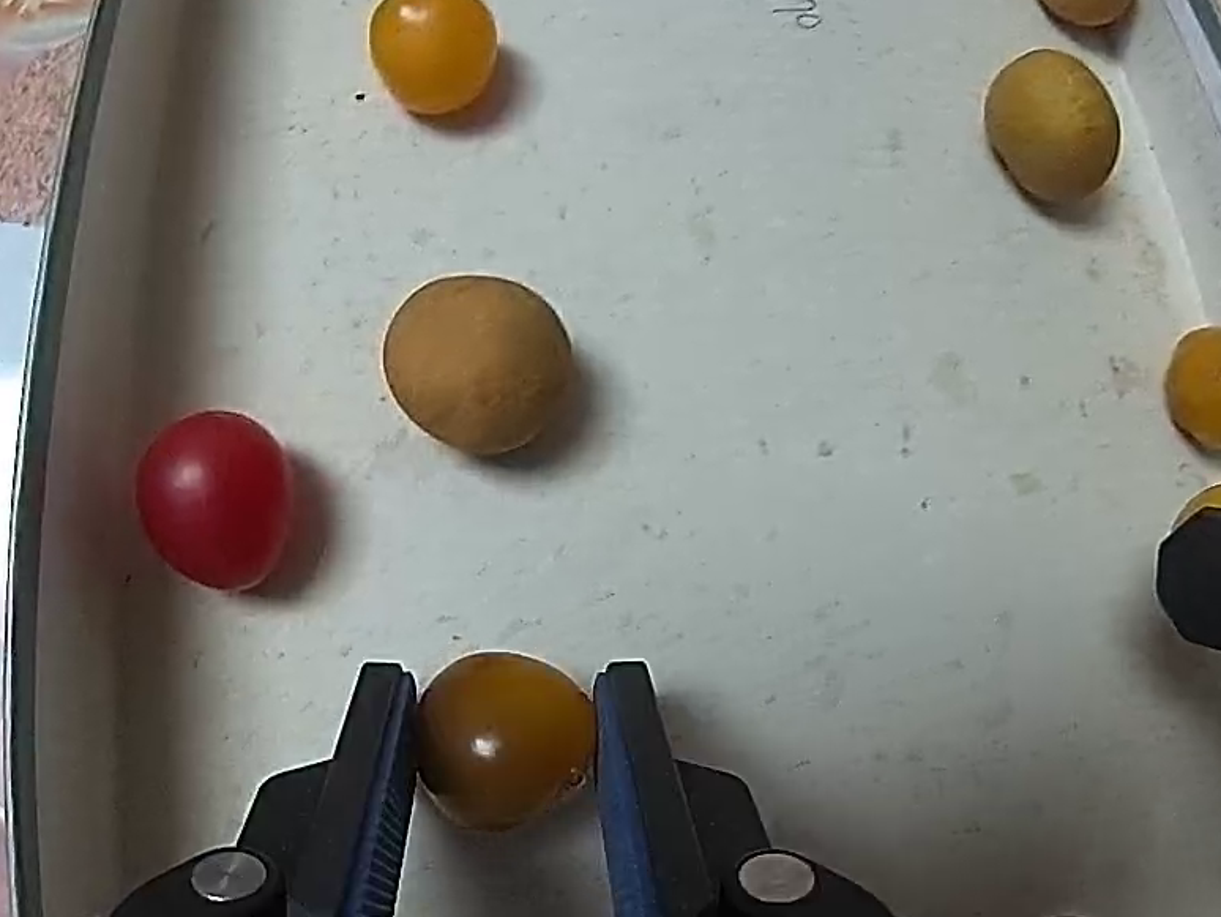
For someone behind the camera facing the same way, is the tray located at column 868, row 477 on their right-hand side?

yes

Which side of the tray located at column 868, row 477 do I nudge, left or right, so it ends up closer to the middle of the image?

right

